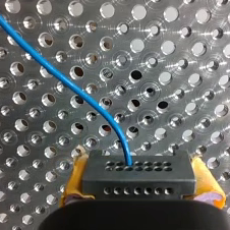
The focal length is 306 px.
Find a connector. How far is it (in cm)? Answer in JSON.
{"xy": [138, 172], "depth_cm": 11.8}
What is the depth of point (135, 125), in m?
0.218
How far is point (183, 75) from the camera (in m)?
0.206
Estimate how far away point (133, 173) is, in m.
0.118
